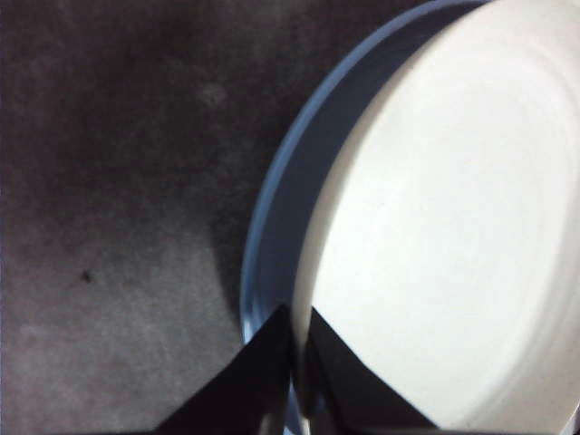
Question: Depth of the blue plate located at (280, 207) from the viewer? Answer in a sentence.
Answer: The camera sees the blue plate located at (280, 207) at a depth of 13.3 cm.

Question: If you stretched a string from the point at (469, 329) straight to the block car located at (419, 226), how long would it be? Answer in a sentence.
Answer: I can't spot any block car.

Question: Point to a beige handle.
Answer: I can't find the beige handle in this picture.

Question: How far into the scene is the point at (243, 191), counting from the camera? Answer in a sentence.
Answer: From the lens, the point at (243, 191) is about 14.9 cm away.

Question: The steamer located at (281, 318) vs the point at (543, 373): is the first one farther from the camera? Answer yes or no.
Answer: I can't tell, because I don't see any steamer.

